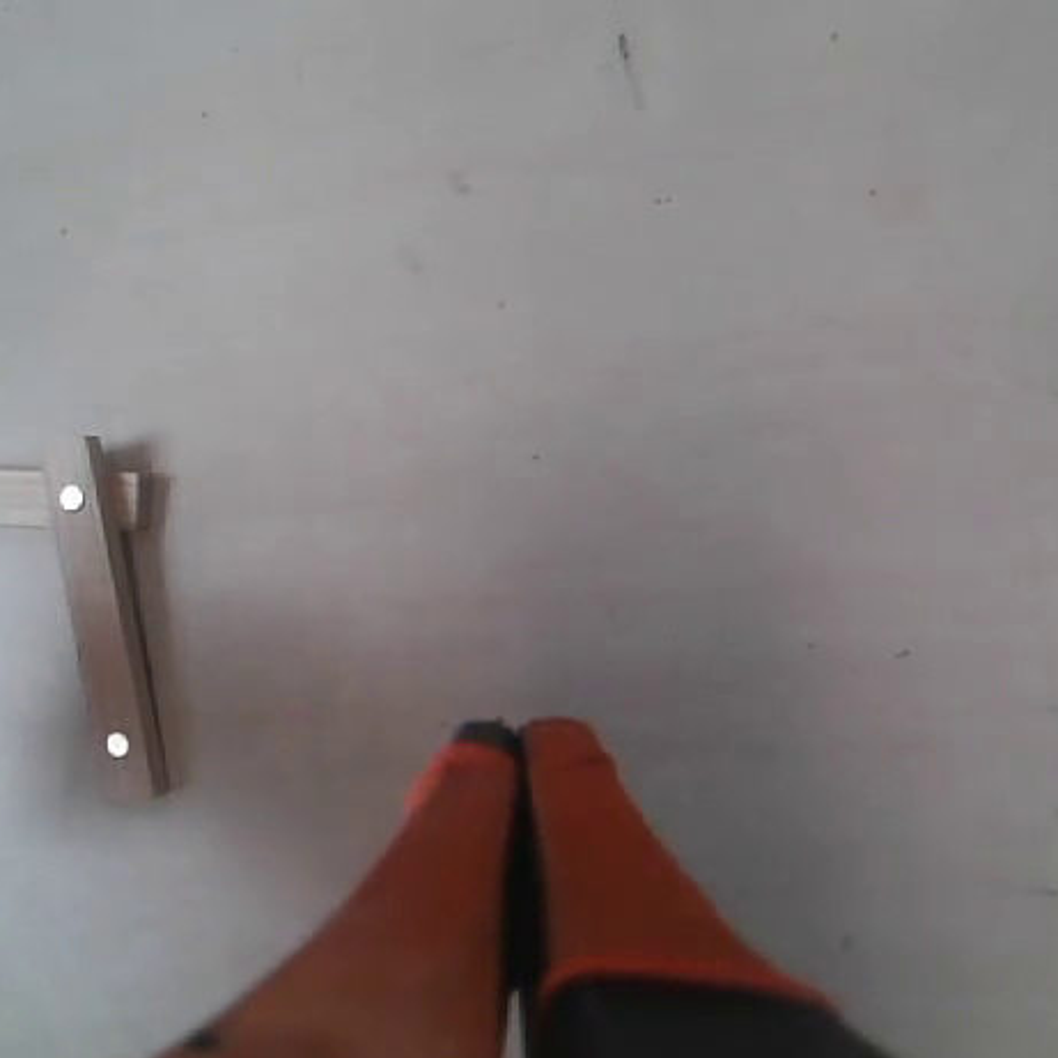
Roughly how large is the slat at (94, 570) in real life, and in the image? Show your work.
Physical size ~ 10.7 cm
Opposite edges: (71, 442), (136, 796)
Apparent size = sqrt((136 - 71)**2 + (796 - 442)**2) = 360 px
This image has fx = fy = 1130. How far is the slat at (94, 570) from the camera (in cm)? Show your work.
Distance from the camera = focal length * physical size / apparent size = 1130 * 10.7 / 360 = 33.6 cm
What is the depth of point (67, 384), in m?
0.363
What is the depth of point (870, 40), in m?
0.294
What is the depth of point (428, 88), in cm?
33.3
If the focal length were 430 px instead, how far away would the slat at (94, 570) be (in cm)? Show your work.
Distance from the camera = focal length * physical size / apparent size = 430 * 10.7 / 360 = 12.8 cm
